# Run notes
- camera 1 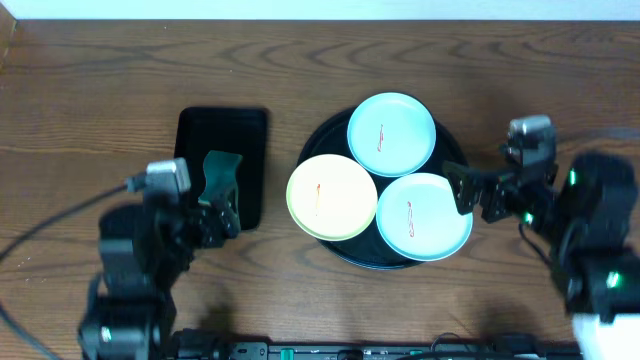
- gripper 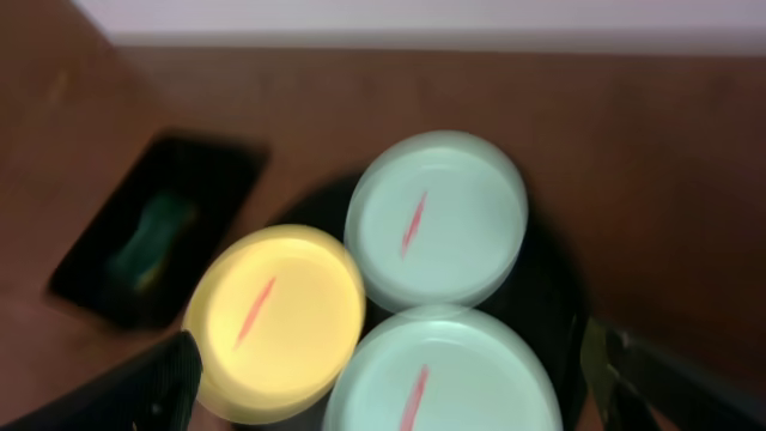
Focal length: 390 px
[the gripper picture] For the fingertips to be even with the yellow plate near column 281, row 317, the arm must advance 255 millimeters.
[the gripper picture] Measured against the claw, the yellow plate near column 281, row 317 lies left.
